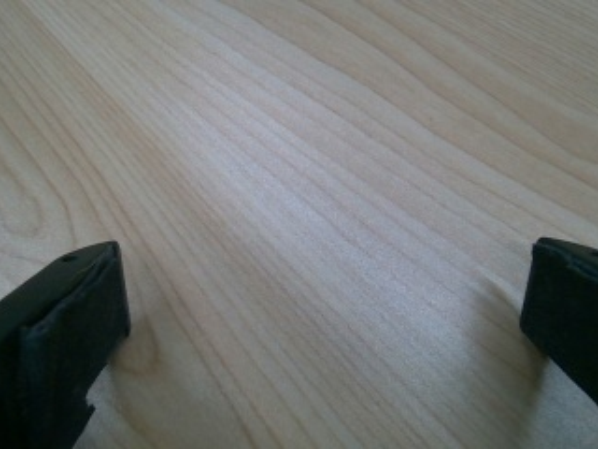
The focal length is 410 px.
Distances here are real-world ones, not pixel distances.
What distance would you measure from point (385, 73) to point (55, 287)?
115 mm

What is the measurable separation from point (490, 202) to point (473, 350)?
4.1 cm

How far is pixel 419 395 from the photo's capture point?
0.296 feet

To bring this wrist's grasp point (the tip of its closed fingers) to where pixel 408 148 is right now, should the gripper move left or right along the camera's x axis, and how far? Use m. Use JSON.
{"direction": "right", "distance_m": 0.027}

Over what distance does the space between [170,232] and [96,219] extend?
2.1 cm

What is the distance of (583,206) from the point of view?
0.113m

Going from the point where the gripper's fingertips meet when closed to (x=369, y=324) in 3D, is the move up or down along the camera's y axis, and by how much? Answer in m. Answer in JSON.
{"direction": "down", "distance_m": 0.017}

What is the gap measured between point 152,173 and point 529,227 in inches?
4.11

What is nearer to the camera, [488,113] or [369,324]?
[369,324]

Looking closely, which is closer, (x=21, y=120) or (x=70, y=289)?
(x=70, y=289)

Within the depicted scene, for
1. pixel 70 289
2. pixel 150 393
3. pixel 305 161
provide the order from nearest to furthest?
pixel 70 289
pixel 150 393
pixel 305 161

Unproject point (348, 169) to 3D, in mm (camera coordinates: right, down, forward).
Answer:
(14, -16, 116)

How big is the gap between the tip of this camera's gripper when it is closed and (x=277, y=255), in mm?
14

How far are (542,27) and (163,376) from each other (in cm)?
16.7

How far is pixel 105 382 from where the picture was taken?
0.089 m

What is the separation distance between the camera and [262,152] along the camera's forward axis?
0.388 ft

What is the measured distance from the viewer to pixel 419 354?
9.4cm

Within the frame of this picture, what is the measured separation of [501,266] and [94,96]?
129 millimetres

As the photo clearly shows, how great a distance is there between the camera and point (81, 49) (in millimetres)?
136

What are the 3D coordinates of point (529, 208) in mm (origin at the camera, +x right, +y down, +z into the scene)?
(63, -4, 112)

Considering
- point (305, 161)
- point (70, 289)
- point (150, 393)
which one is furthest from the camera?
point (305, 161)

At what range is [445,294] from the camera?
0.101 meters

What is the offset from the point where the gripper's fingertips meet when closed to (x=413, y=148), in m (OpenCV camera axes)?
(0.028, -0.029, 0.008)

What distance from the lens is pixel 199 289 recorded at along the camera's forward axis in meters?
0.100

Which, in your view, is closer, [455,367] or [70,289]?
[70,289]

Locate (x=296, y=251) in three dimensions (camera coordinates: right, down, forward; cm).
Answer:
(-0.1, 0.7, 10.5)

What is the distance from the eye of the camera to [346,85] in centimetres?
13.1
